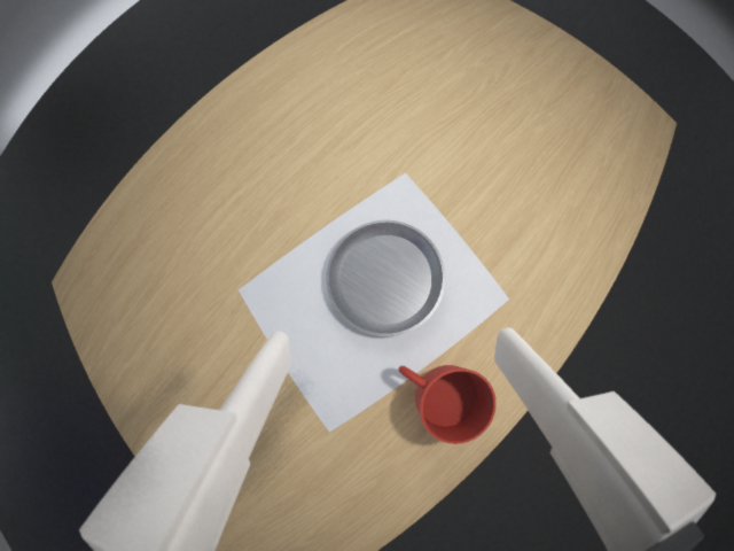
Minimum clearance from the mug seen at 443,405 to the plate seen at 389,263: 4 cm
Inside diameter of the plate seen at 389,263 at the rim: 15 cm
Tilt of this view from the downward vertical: 13°
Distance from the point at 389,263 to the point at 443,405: 21 cm
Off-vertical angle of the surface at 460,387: 90°
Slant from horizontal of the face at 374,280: 0°
